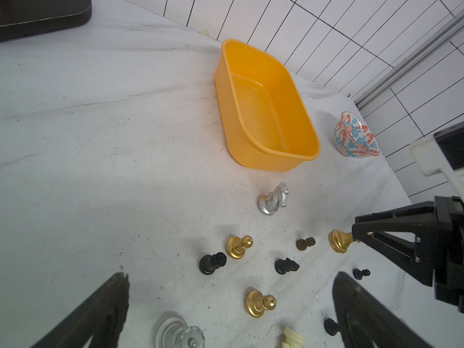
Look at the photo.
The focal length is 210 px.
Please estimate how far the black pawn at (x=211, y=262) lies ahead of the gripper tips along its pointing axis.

Close to 8.5 cm.

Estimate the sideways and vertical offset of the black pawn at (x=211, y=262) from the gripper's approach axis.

Move the gripper 1.3 cm to the left and 9.2 cm down.

